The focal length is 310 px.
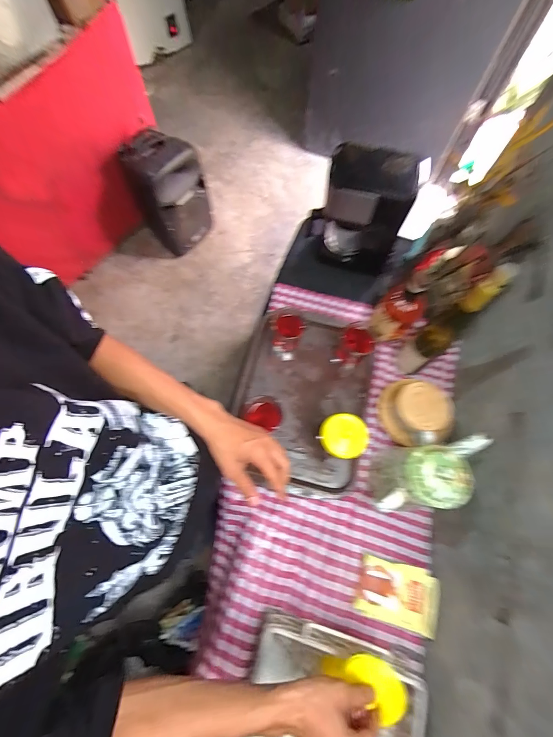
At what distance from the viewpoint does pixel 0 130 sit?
3.152ft

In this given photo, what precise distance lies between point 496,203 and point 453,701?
0.810 metres

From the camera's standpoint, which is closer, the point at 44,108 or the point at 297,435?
the point at 297,435

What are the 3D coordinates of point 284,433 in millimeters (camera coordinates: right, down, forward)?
(18, 149, 701)

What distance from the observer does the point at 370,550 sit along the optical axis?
0.597 meters

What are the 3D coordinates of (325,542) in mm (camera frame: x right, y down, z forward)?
(95, 340, 598)

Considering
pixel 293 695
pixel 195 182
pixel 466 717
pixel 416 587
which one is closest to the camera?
pixel 293 695

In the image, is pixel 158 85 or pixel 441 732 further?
pixel 158 85

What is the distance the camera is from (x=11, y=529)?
204 millimetres

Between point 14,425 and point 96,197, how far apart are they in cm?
140.8

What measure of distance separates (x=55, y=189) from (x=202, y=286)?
0.666 m

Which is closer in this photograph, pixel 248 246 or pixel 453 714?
pixel 453 714

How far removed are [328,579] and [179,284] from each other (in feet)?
4.635

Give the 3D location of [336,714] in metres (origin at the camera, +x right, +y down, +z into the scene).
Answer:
(0.070, 0.402, 0.356)

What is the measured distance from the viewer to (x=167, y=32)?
1.636 metres

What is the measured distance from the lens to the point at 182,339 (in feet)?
4.857

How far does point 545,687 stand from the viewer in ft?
1.057

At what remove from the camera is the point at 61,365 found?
10.93 inches

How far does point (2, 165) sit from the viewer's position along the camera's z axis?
102.7 centimetres

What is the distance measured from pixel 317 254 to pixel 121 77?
912mm

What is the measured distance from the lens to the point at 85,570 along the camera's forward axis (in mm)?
267

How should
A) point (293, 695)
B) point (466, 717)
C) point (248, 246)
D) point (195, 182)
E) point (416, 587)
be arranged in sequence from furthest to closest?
point (248, 246)
point (195, 182)
point (416, 587)
point (466, 717)
point (293, 695)

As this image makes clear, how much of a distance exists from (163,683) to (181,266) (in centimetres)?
155.3
